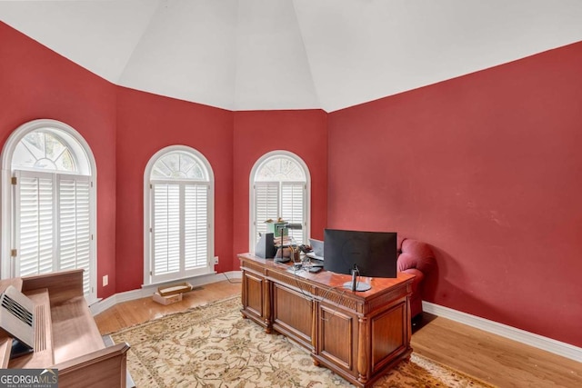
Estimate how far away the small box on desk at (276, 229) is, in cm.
319.9
